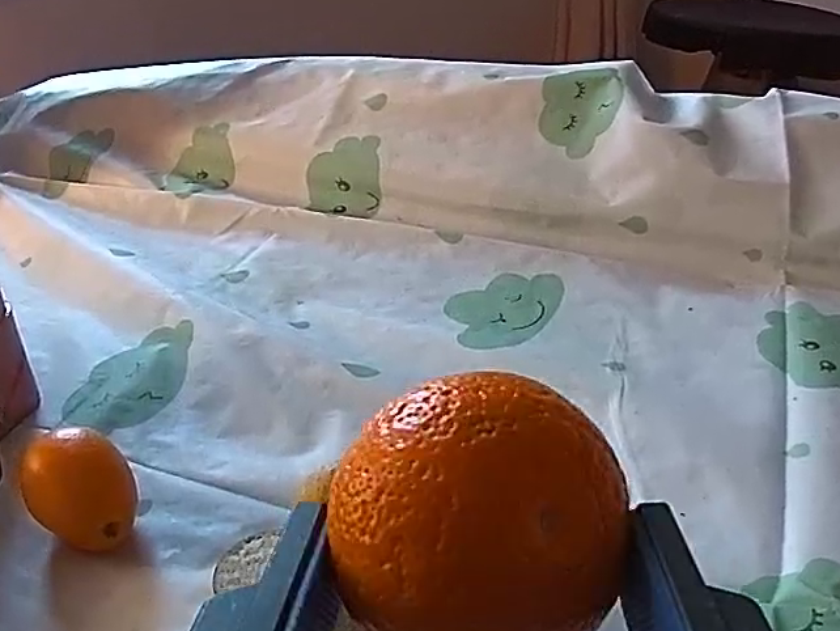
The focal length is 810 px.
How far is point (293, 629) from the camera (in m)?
0.089
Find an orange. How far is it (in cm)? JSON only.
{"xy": [476, 502], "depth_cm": 10.0}
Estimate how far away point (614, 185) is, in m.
0.365
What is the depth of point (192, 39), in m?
1.400
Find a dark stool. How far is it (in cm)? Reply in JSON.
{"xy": [767, 41], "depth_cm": 178.2}
